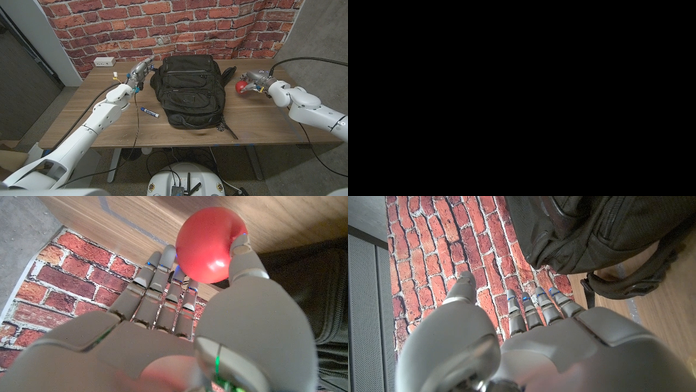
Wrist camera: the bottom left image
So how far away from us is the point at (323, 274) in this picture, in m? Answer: 0.130 m.
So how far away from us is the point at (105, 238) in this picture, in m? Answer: 0.444 m.
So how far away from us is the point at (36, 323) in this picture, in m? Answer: 0.479 m.
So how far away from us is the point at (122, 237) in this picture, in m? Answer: 0.389 m.
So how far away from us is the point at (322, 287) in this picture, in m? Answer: 0.128 m.
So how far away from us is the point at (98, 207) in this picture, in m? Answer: 0.302 m.
